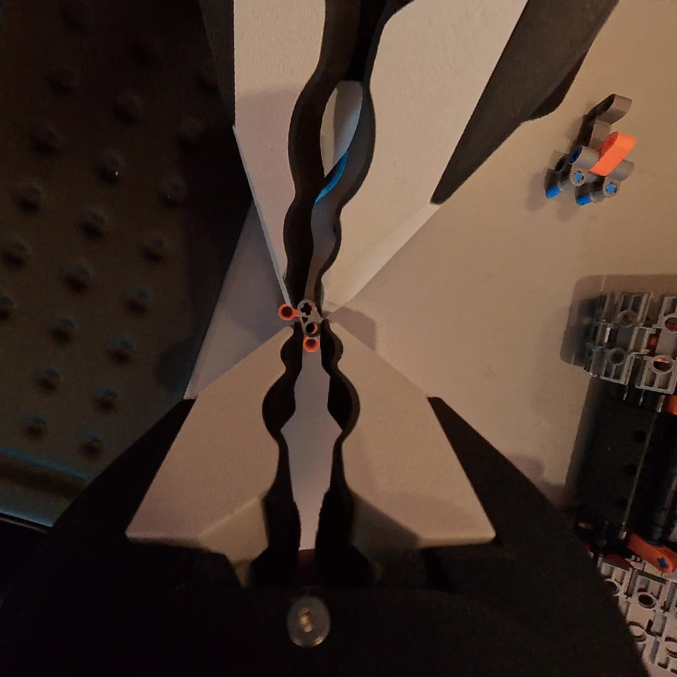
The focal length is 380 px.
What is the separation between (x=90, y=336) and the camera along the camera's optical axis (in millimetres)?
145

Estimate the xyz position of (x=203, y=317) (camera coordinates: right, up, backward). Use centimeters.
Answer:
(-5.8, 0.9, -15.8)

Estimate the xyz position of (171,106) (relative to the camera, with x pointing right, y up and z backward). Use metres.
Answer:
(-0.062, 0.085, -0.140)

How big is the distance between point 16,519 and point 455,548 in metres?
0.202

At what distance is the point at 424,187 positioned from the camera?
0.100 meters

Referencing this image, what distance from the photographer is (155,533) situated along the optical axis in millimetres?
60

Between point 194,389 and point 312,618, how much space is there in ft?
0.460

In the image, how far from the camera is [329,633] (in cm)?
4.7

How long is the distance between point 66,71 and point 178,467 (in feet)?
0.493

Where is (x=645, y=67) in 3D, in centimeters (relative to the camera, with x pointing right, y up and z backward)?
(13.6, 12.0, -18.6)

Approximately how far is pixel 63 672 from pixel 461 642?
0.159 ft

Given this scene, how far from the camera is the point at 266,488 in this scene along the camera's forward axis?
0.225ft

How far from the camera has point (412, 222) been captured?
10.7cm

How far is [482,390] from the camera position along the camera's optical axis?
195 millimetres

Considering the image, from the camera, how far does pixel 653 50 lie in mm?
185

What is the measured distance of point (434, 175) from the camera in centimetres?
9.8
